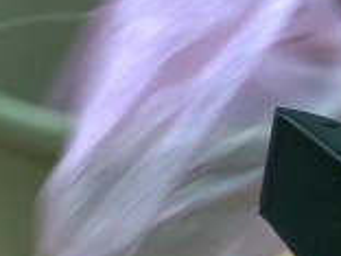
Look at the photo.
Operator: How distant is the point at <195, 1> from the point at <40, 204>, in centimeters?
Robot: It comes to 10.1 cm.
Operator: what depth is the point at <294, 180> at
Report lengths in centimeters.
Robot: It's 10.1 cm away.
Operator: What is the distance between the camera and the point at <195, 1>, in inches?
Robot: About 7.1 in from the camera.
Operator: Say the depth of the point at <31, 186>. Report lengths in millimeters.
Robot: About 187 mm from the camera.
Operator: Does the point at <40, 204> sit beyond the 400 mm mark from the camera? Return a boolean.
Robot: false
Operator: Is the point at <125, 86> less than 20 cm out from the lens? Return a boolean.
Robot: true
